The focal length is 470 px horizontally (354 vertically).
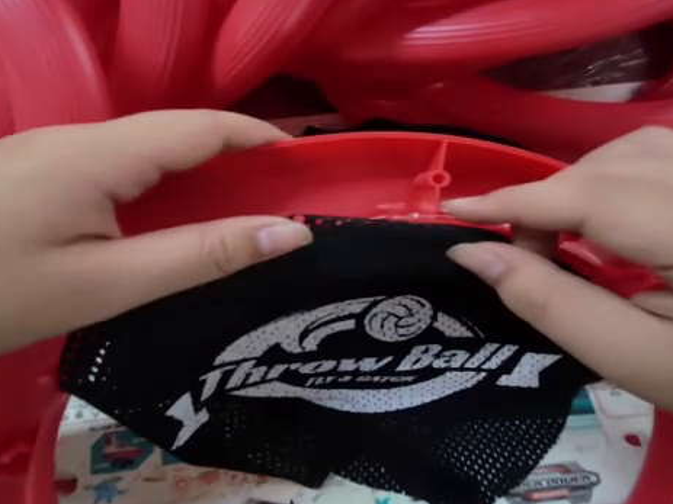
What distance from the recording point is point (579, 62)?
1.026 ft

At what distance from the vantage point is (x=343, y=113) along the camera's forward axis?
30.5 centimetres

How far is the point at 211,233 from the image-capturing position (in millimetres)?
123

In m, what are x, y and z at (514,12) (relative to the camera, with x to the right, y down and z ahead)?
(0.079, -0.141, 0.201)

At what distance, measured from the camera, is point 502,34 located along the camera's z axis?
20.4 cm

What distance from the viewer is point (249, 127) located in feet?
0.447

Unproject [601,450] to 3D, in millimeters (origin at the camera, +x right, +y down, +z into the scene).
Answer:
(124, 123, 220)

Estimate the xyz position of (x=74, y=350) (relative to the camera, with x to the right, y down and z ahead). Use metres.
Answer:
(-0.076, 0.038, 0.140)

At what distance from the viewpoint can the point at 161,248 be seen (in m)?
0.113

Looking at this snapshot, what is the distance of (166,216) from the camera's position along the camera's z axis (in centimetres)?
14.3

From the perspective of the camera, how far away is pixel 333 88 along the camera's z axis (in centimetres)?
30.2

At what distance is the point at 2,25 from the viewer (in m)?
0.187
